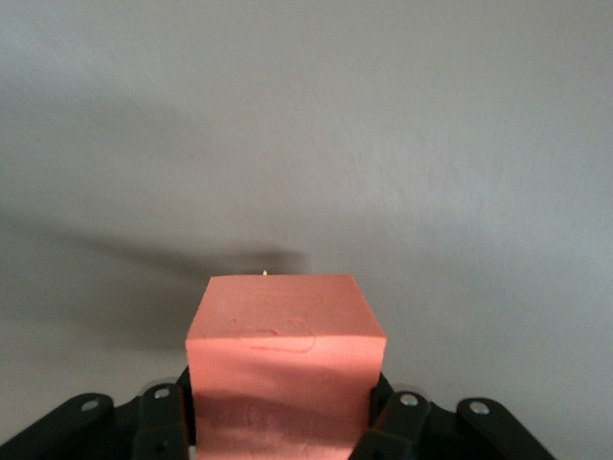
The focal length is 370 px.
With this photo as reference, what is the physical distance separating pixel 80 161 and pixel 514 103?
0.733 feet

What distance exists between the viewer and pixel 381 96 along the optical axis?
188 millimetres

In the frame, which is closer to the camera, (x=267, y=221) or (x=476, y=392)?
(x=267, y=221)

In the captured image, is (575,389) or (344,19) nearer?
(344,19)

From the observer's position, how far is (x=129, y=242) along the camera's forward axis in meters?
0.183

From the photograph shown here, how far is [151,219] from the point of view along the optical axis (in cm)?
18.3

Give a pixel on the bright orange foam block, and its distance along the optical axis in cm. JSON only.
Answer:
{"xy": [284, 369], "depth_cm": 11.5}

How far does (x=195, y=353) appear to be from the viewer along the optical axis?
11.1 cm

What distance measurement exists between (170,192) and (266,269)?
62 millimetres

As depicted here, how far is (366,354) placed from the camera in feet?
0.387

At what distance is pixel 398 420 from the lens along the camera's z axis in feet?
0.337

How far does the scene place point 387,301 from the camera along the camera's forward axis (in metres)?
0.213

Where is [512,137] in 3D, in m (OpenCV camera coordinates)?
(0.113, -0.054, 0.204)

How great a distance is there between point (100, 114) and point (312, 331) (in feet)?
0.458

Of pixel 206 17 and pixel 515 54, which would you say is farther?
pixel 515 54

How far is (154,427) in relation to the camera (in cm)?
9.4

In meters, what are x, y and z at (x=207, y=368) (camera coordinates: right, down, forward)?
(-0.031, 0.041, 0.113)

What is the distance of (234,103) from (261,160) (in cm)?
2.9
